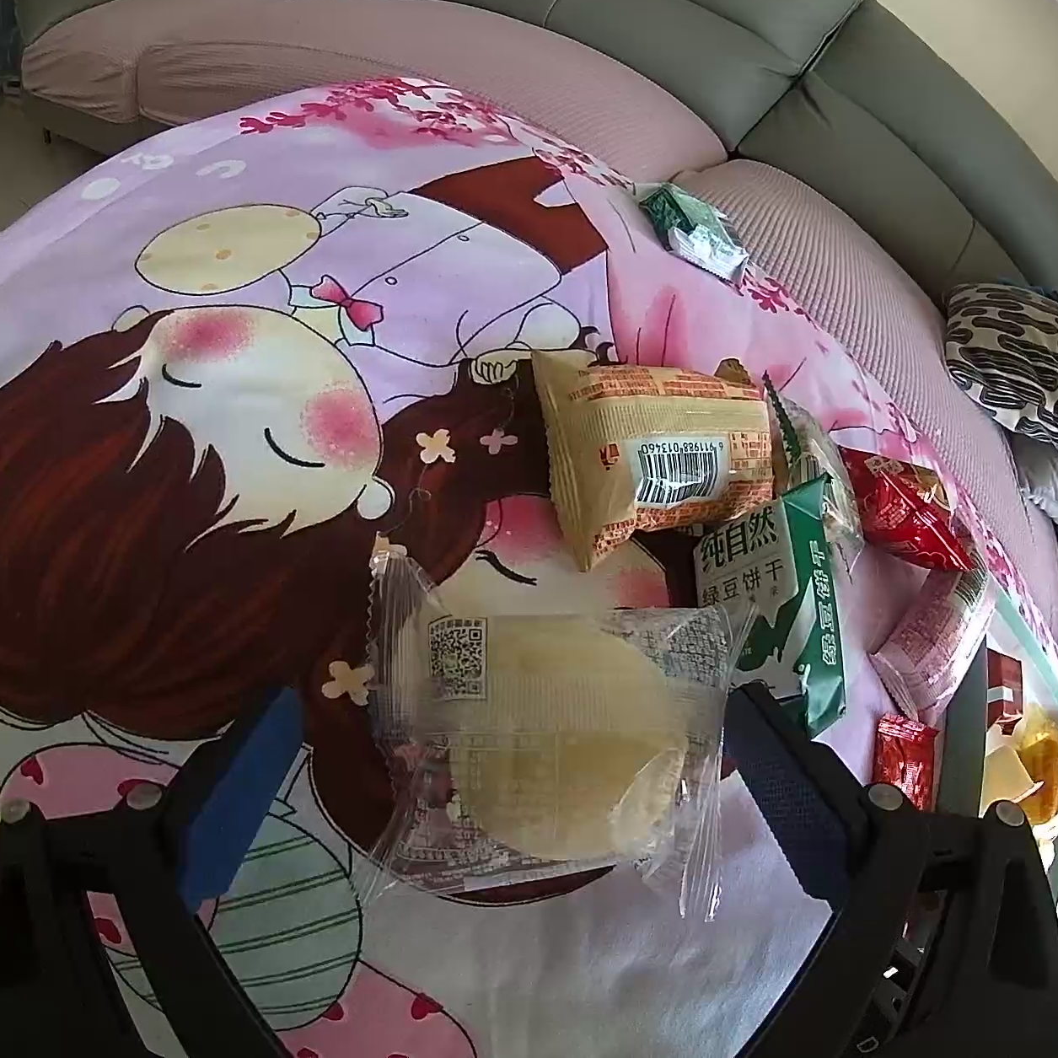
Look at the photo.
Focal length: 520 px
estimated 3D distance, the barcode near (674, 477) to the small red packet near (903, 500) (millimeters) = 132
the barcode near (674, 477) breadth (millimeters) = 16
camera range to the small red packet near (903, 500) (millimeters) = 181
